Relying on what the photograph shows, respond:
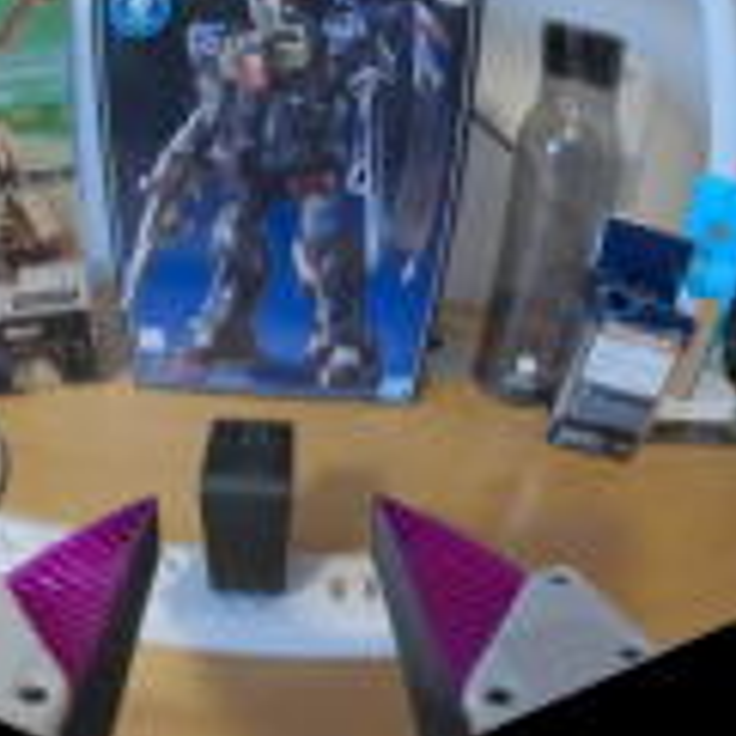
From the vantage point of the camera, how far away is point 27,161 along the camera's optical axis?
0.240 meters

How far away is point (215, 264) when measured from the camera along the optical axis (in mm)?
282

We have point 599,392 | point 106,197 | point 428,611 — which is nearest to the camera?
point 428,611

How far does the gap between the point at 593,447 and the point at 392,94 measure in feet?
0.826

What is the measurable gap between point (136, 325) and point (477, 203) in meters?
0.307

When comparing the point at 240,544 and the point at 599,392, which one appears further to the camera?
the point at 599,392

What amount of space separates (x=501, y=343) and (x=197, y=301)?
203mm

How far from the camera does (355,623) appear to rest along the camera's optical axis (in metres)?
0.201

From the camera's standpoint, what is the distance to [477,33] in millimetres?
218

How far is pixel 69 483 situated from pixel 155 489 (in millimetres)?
50

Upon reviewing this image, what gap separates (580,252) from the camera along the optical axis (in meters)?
0.309

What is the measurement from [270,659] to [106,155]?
26.0cm

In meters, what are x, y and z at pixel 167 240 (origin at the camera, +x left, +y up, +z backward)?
(0.109, 0.069, -0.270)

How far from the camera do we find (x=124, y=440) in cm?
29.7

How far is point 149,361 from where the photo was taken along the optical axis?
322mm

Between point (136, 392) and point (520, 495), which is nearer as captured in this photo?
point (520, 495)

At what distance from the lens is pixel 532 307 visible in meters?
0.335

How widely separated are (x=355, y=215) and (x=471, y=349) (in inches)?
7.62

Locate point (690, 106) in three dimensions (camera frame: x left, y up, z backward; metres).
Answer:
(-0.350, 0.241, -0.417)

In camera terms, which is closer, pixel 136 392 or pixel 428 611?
pixel 428 611

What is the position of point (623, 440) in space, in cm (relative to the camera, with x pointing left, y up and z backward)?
(-17.4, -5.3, -32.5)

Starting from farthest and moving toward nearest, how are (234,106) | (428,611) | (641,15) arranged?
(641,15), (234,106), (428,611)

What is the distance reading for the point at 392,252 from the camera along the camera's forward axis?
0.289 metres
